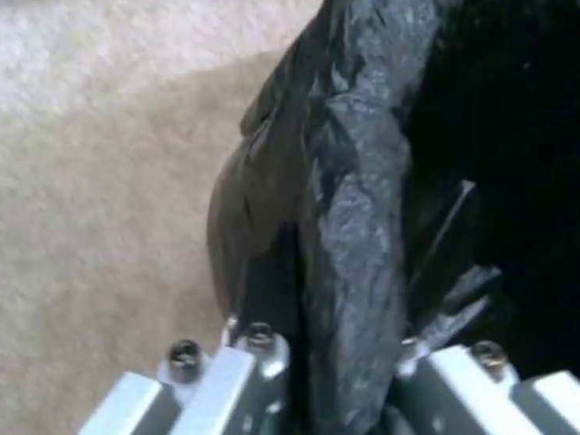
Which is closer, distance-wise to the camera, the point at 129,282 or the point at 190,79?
the point at 129,282

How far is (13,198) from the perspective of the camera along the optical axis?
0.303 metres

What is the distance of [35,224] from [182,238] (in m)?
0.117

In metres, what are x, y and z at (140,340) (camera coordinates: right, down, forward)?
(-0.121, 0.075, 0.303)

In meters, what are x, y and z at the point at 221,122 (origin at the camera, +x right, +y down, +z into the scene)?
(-0.073, -0.075, 0.411)

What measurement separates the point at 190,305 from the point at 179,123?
14.4 centimetres

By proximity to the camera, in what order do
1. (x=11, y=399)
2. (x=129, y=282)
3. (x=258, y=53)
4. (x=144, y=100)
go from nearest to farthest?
1. (x=11, y=399)
2. (x=129, y=282)
3. (x=144, y=100)
4. (x=258, y=53)

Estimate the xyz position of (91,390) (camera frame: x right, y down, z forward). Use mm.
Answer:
(-148, 97, 277)

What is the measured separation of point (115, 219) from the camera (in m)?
0.330

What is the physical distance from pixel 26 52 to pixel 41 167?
0.312 feet

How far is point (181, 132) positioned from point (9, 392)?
8.67 inches

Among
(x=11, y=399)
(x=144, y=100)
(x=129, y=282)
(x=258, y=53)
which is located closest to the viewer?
(x=11, y=399)

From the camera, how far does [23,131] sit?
0.325 m

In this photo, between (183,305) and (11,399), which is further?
(183,305)

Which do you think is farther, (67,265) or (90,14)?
(90,14)

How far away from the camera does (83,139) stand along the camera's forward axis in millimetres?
344

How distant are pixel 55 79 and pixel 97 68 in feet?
0.129

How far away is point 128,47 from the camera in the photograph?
0.397 meters

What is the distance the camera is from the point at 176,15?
17.26 inches

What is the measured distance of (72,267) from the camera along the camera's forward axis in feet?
0.993

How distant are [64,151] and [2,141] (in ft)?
0.153

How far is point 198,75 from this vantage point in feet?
1.379

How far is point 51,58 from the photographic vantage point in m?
0.359
